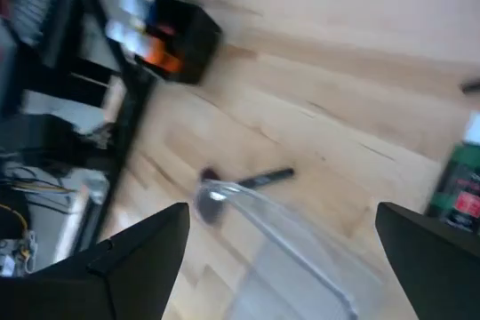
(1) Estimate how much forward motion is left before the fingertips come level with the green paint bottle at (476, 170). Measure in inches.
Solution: 2.8 in or so.
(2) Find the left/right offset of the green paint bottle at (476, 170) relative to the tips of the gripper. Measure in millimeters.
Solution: It's 126 mm right.
